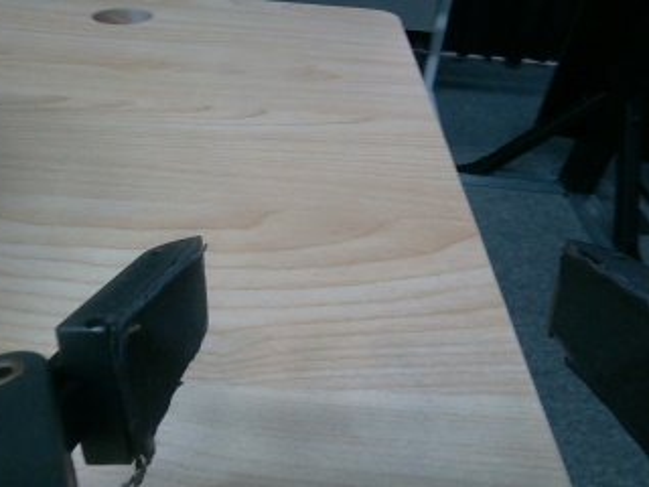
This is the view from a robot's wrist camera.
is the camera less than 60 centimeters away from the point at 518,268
No.
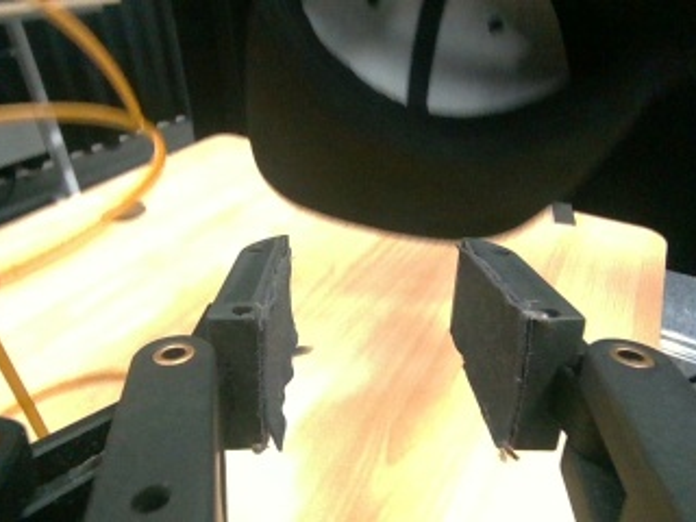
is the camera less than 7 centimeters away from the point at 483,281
No.
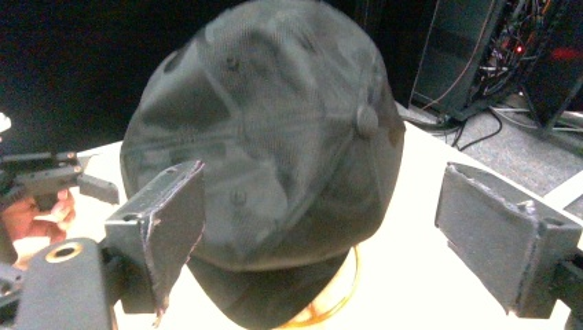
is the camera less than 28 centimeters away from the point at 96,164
No.
